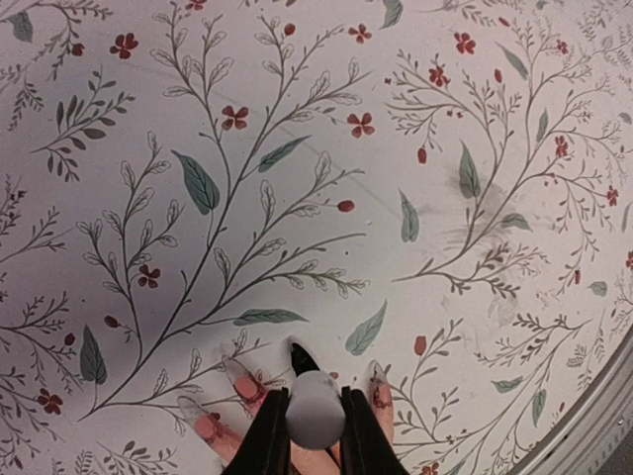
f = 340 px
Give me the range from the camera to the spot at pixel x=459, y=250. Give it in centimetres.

17.0

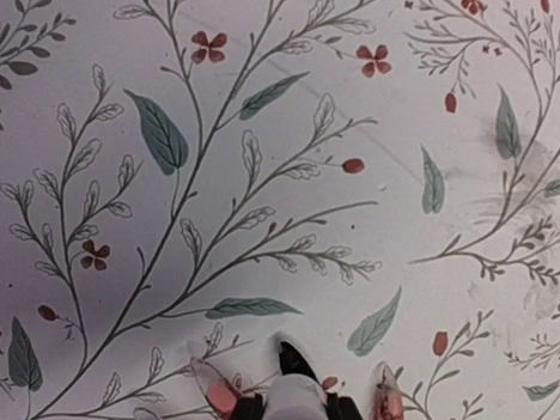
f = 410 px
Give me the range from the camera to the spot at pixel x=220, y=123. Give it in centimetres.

14.2

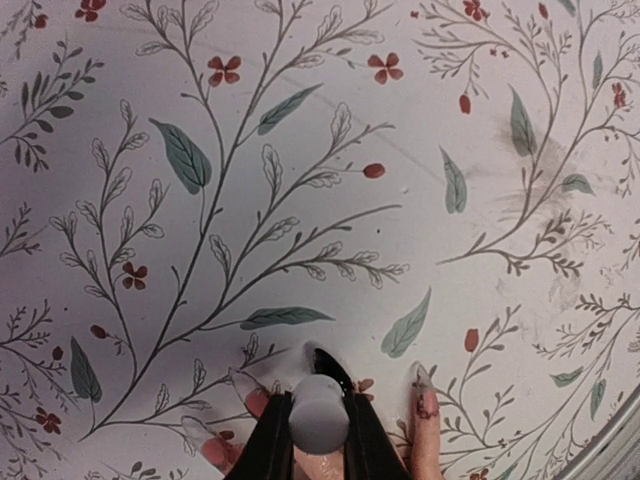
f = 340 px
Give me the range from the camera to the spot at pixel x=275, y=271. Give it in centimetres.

12.5

